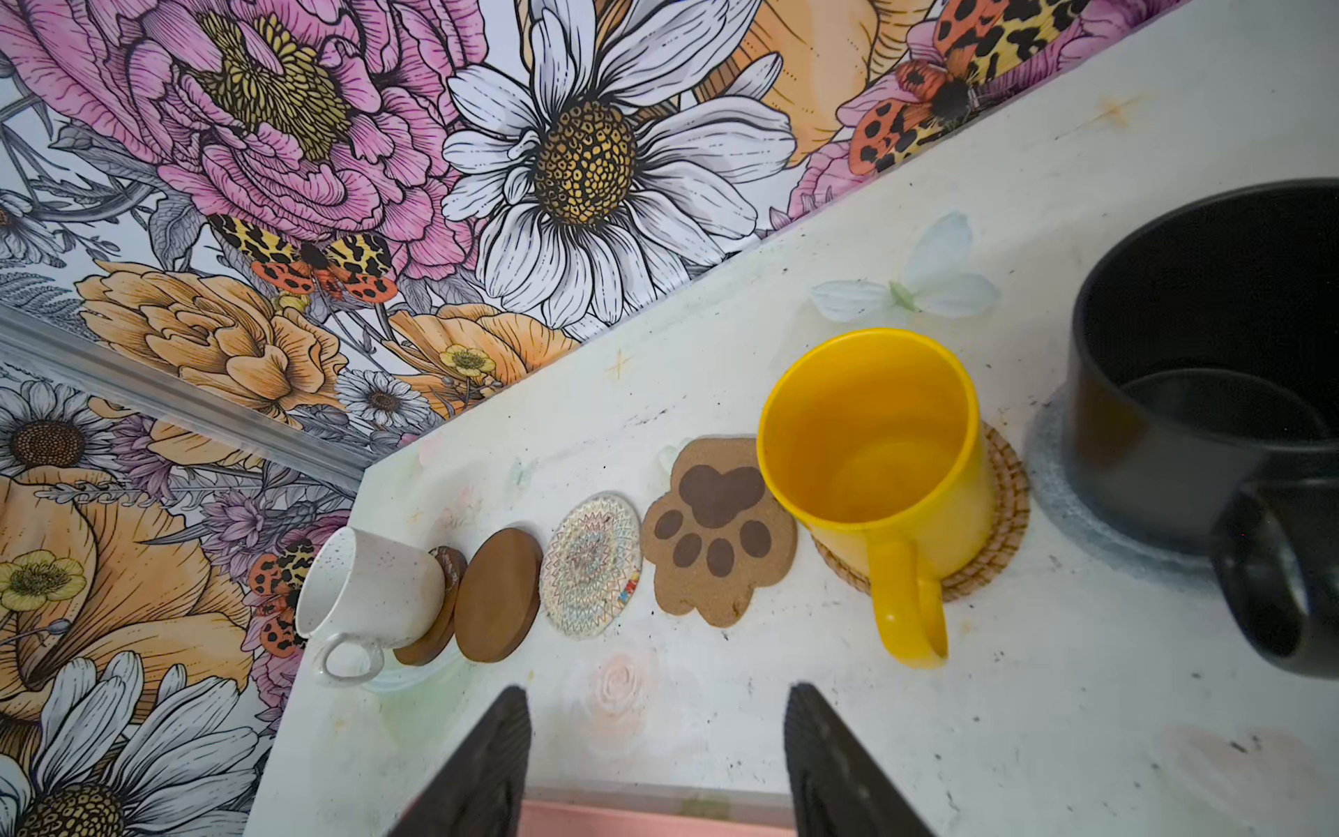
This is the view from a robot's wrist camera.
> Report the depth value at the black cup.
19.9cm
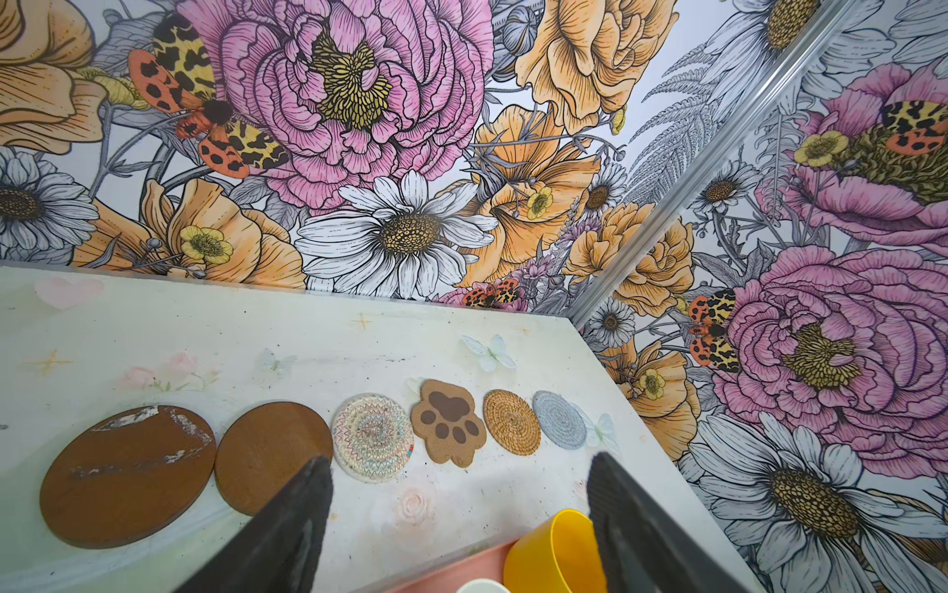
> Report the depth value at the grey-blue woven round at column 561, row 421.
59.6cm
